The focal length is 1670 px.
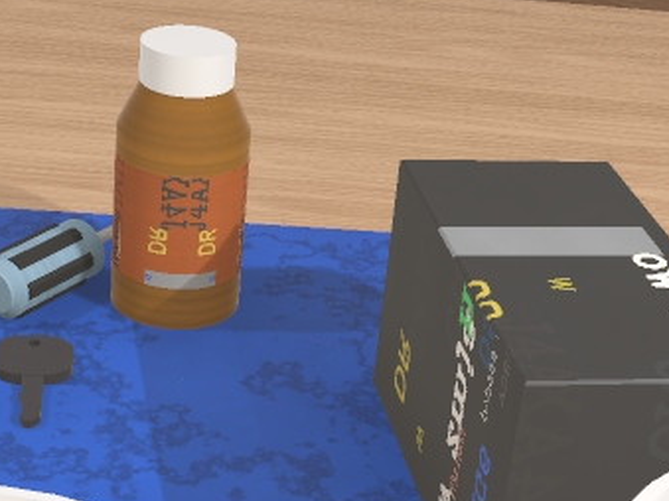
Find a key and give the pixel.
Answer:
(32, 369)

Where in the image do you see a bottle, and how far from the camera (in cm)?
[180,182], 52.5 cm

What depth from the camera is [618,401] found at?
389 mm

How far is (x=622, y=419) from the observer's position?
0.392 m

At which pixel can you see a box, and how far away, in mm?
(549, 379), 384 mm

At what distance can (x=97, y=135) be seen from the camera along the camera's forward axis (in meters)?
0.690

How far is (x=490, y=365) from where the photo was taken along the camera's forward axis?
1.337ft

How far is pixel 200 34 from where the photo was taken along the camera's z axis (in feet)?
1.753

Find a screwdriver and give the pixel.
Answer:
[40,267]
